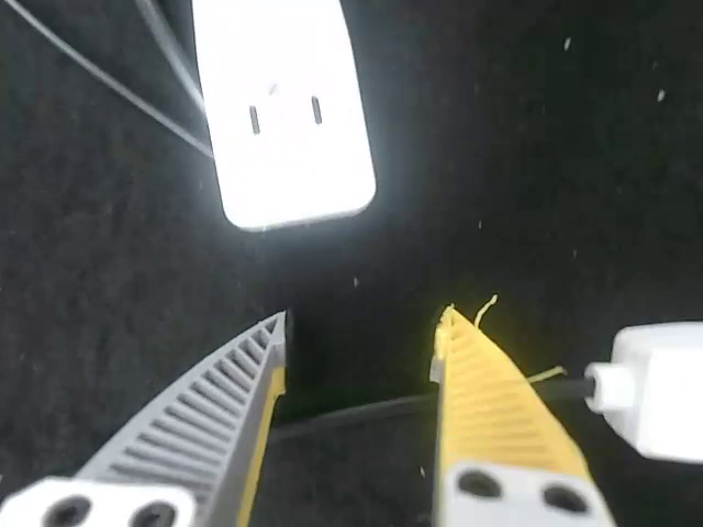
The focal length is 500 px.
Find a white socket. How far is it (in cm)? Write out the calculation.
Pixel: (283, 110)
Edge pixels: (207, 119), (360, 92)
Apparent span = sqrt((360 - 207)^2 + (119 - 92)^2) = 155 px
Physical span ≈ 3.0 cm
Distance = focal length * physical span / apparent span = 500 * 3.0 / 155 = 9.7 cm
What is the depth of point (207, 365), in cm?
10.2
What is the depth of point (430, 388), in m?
0.127
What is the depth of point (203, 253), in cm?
11.9
